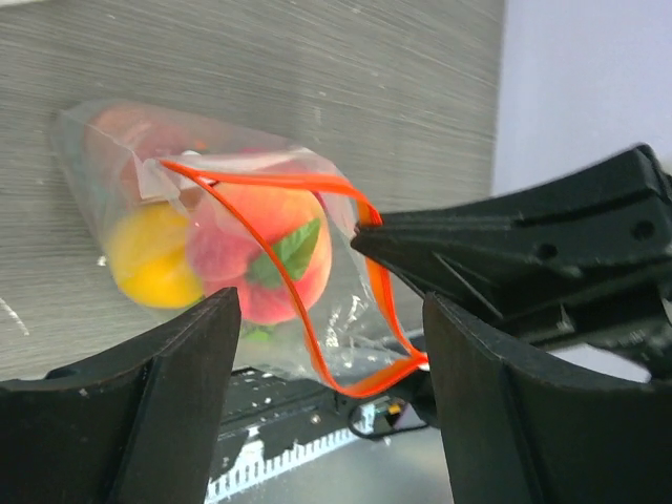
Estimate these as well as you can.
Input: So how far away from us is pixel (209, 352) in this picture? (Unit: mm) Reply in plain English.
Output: The estimated depth of pixel (209, 352) from the camera is 117 mm.
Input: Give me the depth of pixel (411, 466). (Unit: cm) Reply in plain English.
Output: Pixel (411, 466) has a depth from the camera of 62.6 cm.
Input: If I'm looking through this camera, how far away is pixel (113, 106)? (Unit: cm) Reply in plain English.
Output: The estimated depth of pixel (113, 106) from the camera is 31.2 cm.
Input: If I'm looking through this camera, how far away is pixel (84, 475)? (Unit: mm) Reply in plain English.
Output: From the lens, pixel (84, 475) is about 64 mm away.
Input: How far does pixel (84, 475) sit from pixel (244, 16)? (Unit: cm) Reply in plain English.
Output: Going straight from pixel (244, 16) to pixel (84, 475) covers 41.1 cm.
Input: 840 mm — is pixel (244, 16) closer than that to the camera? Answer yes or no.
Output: yes
